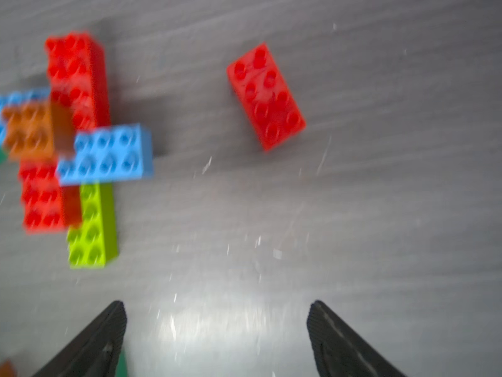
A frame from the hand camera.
Rotate the picture so its left edge becomes the top. Is the red lego brick at (x=255, y=77) now above or below the green brick at (x=92, y=238)?
below
Seen from the camera, does reaching the red lego brick at (x=255, y=77) from its right put the hand between the green brick at (x=92, y=238) and the red lego brick at (x=255, y=77)?
no
